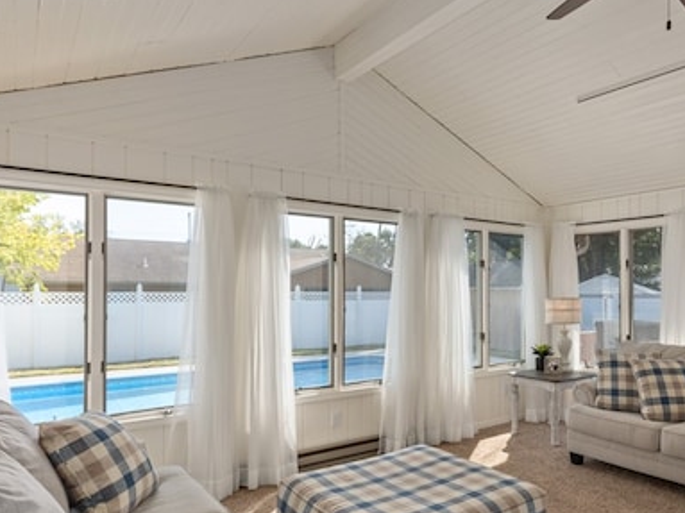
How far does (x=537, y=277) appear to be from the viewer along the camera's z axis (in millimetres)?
5640

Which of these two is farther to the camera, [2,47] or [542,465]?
[542,465]

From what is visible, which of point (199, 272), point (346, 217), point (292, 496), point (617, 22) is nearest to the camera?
point (292, 496)

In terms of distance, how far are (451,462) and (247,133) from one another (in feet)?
9.31

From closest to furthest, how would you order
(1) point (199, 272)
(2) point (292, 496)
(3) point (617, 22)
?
(2) point (292, 496) < (3) point (617, 22) < (1) point (199, 272)

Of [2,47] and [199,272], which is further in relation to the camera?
[199,272]

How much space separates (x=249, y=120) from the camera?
4.25m

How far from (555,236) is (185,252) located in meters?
3.87

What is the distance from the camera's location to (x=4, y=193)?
3.67m

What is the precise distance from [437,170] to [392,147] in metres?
0.55

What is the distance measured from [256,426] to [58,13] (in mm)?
2760

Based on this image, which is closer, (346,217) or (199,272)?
(199,272)

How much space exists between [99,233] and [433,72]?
9.38 feet

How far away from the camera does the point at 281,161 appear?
437 cm

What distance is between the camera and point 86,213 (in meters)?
3.82

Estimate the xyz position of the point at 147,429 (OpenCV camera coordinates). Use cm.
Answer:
(-131, 120, 379)

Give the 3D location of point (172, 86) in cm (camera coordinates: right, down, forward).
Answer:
(-115, -118, 399)

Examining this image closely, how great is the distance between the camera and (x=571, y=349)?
517 centimetres

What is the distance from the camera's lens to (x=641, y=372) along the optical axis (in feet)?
12.2

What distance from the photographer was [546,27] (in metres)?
3.50

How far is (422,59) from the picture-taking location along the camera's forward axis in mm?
4428

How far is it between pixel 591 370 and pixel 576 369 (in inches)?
10.4

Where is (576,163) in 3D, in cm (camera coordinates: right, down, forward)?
(226, -90, 485)
